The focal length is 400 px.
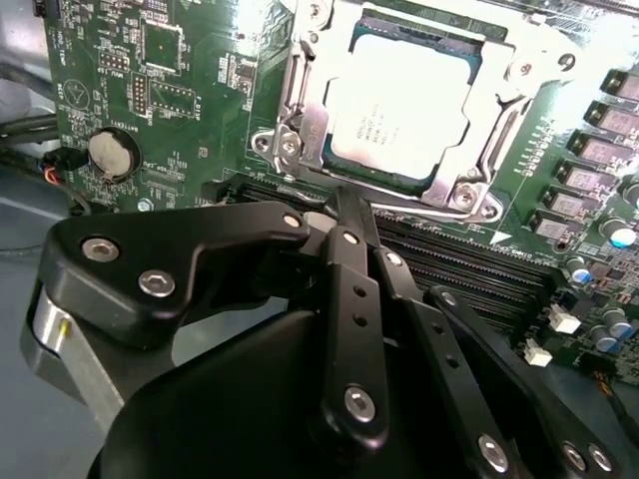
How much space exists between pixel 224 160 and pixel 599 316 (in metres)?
0.17

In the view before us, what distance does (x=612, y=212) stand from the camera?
145mm

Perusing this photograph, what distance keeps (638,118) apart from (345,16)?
9.7cm

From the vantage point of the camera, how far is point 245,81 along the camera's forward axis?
0.493 ft

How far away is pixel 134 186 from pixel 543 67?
0.17 metres

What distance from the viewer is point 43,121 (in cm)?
19.0

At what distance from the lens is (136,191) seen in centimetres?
18.7

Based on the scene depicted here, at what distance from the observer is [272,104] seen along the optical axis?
0.15 metres

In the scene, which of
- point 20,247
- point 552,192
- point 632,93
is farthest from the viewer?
point 20,247

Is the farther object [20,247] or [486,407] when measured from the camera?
[20,247]

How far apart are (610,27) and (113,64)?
0.576 ft

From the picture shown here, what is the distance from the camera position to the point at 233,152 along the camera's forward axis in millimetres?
166

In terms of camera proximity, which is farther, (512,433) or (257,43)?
(257,43)

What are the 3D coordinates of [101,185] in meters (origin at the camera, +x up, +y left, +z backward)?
(0.025, 0.104, -0.190)

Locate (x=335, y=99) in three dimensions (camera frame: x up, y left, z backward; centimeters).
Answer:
(4.9, -0.6, -14.0)

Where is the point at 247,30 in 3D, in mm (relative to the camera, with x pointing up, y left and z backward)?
(74, 25, -141)

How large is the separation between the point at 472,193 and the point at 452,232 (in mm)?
22

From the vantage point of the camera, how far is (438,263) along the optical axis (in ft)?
0.55

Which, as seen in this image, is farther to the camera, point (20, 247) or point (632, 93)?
point (20, 247)

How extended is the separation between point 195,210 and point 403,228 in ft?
0.31

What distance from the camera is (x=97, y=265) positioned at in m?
0.07

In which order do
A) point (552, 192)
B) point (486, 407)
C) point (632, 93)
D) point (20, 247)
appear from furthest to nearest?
point (20, 247)
point (552, 192)
point (632, 93)
point (486, 407)

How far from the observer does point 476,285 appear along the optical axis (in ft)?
0.56
